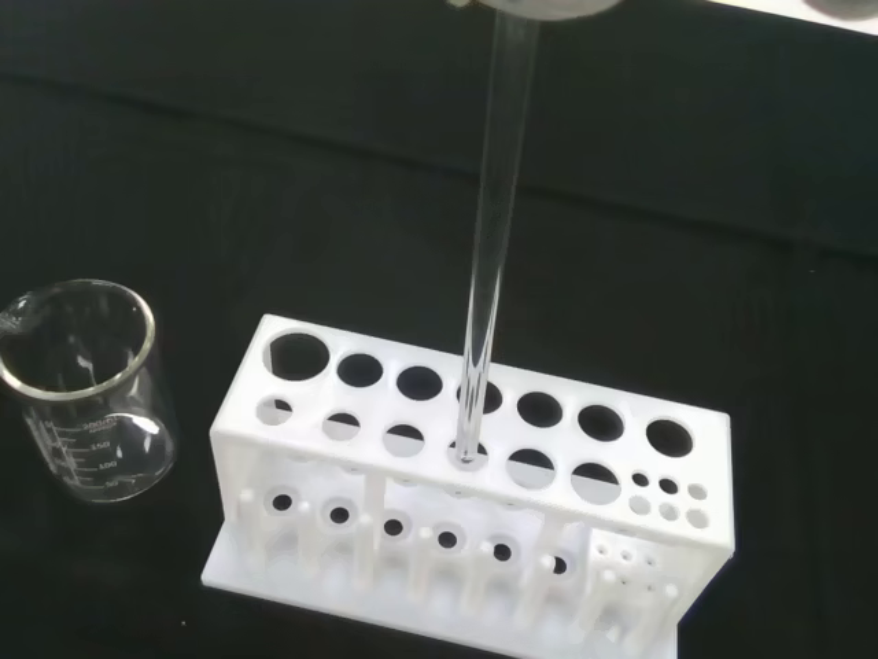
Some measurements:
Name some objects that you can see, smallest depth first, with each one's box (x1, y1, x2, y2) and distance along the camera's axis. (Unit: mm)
white test tube rack: [203, 316, 734, 659], 364 mm
clear glass beaker: [0, 280, 176, 502], 426 mm

